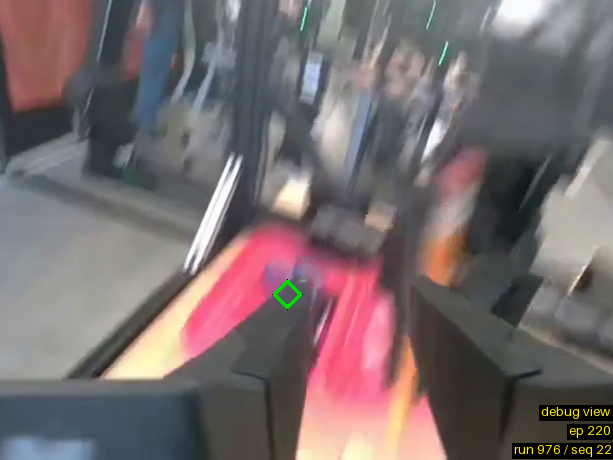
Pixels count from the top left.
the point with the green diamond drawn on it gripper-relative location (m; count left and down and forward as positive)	0.019, -0.010, -0.015
